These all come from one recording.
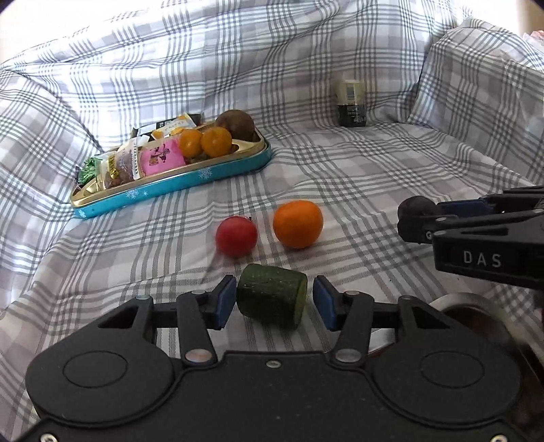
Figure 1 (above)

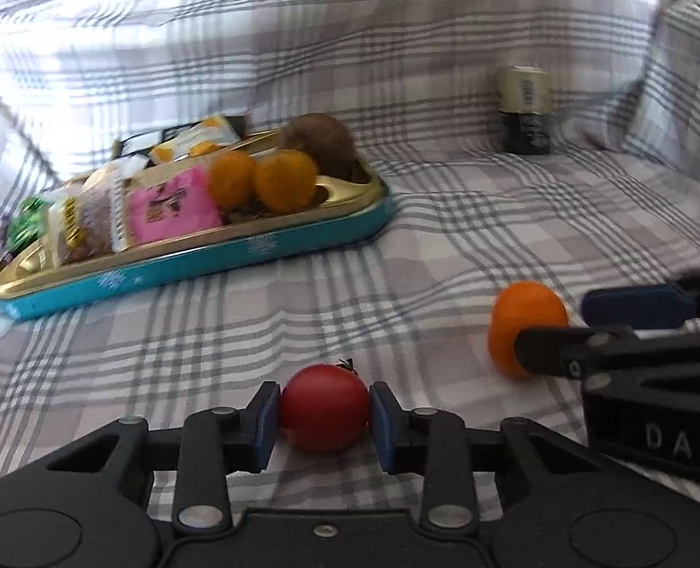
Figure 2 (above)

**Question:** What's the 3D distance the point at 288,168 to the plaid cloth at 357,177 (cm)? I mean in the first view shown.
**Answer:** The 3D distance between the point at 288,168 and the plaid cloth at 357,177 comes to 8.7 cm.

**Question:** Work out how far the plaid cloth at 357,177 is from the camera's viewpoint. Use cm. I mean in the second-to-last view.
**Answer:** The plaid cloth at 357,177 sits 29.5 cm from the camera.

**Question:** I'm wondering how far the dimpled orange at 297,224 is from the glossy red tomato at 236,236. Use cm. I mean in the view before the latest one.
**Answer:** The dimpled orange at 297,224 lies at a distance from the glossy red tomato at 236,236 of about 4.7 cm.

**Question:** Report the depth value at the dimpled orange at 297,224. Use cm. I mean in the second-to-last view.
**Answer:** The camera depth at the dimpled orange at 297,224 is 19.3 cm.

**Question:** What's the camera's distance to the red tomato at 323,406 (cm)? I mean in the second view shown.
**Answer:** The range from the camera to the red tomato at 323,406 is 13.5 cm.

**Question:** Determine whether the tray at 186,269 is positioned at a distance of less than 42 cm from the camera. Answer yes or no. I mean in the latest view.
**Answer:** Yes.

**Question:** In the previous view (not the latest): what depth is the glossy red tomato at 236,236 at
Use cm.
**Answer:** Measured from the camera, the glossy red tomato at 236,236 is 19.3 cm away.

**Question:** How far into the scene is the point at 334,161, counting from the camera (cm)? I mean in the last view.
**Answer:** The point at 334,161 sits 28.3 cm from the camera.

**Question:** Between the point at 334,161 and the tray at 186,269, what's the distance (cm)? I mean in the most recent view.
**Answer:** The distance separating the point at 334,161 and the tray at 186,269 is roughly 12.2 cm.

